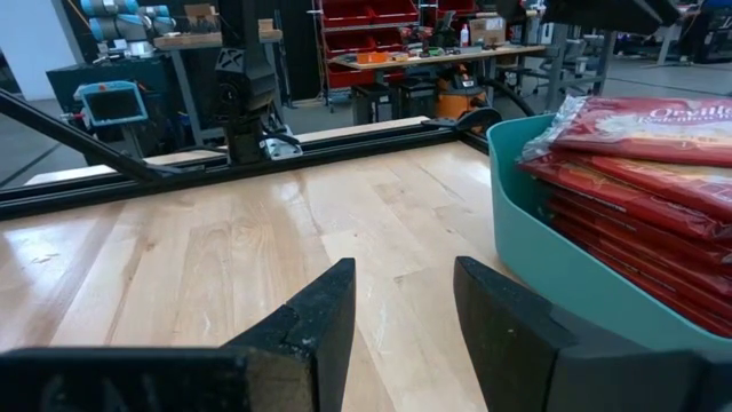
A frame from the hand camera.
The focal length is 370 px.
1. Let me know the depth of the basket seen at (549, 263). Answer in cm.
26.4 cm
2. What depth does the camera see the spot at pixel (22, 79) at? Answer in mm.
3947 mm
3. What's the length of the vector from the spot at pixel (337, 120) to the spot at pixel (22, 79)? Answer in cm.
349.5 cm
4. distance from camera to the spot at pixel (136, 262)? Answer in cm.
37.4 cm
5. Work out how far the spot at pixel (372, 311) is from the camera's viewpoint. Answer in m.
0.295 m
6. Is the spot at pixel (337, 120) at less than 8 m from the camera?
yes
